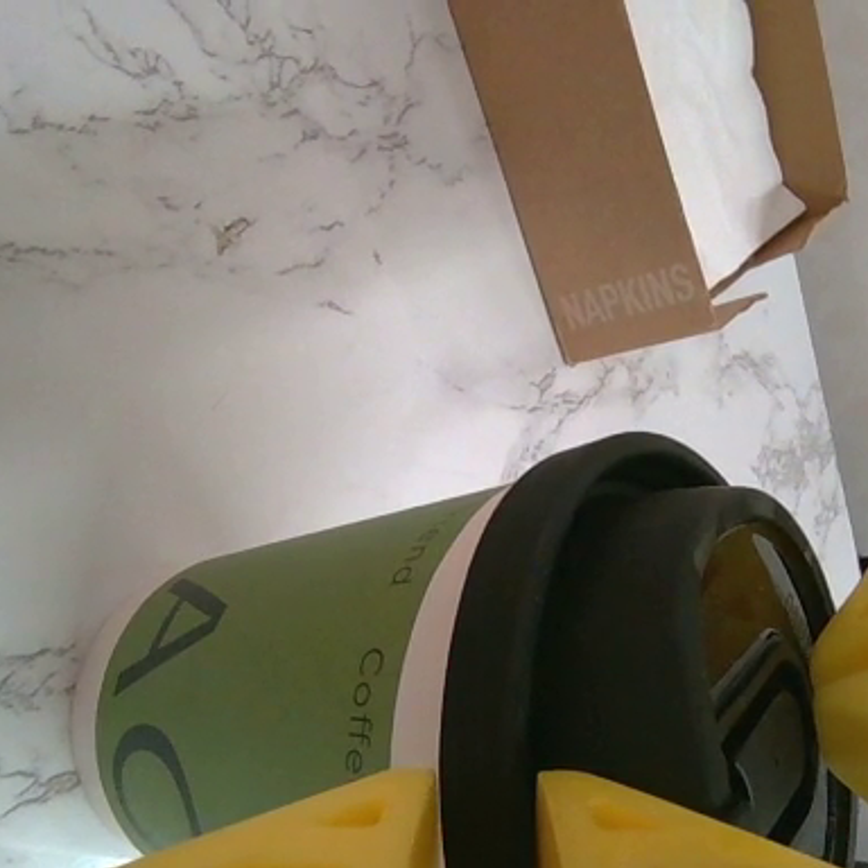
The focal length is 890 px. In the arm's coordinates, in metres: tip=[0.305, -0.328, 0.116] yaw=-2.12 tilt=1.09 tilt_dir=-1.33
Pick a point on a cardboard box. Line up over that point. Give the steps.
Cardboard box: pixel (557, 68)
Spot straight below the gripper: (305, 792)
Offset right in the picture ≈ 0.124 m
Offset up in the picture ≈ 0.198 m
Picture right, in the arm's axes = (cos(yaw), sin(yaw)) = (cos(-2.12), sin(-2.12)) = (-0.522, -0.853)
Picture up, in the arm's axes = (-sin(yaw), cos(yaw)) = (0.853, -0.522)
Move = offset right × picture right + offset up × picture up = 0.124 × (-0.522, -0.853) + 0.198 × (0.853, -0.522) = (0.104, -0.209) m
New position = tip + move = (0.305, -0.328) + (0.104, -0.209) = (0.409, -0.537) m
Distance to move = √(0.104² + (-0.209)²) = 0.233 m
Lined up already (within 0.02 m)? 0.233 ≥ 0.02, so no
